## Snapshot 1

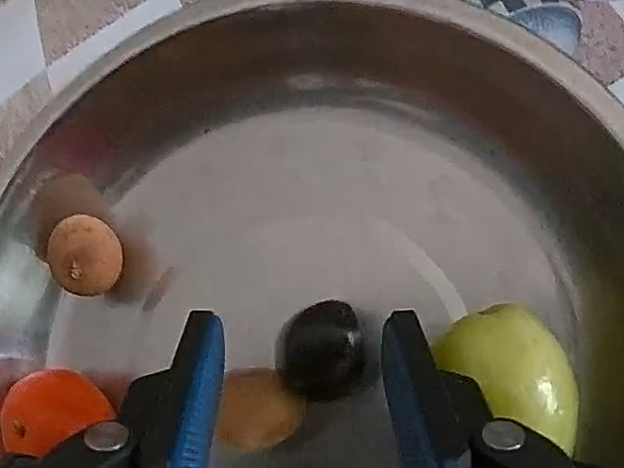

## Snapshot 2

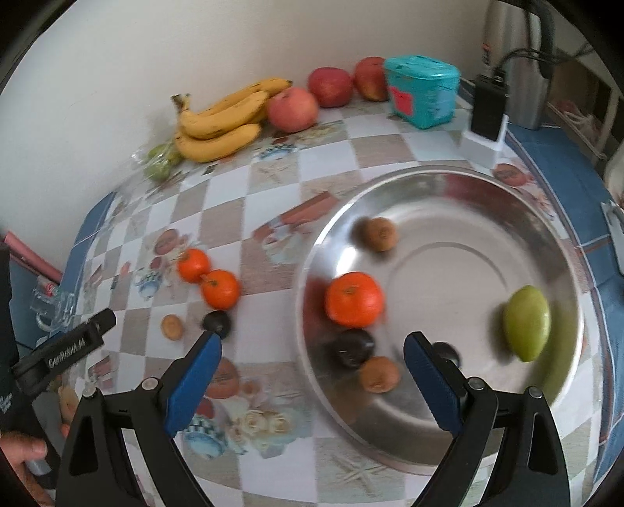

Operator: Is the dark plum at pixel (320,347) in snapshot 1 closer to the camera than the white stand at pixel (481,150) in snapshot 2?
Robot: Yep.
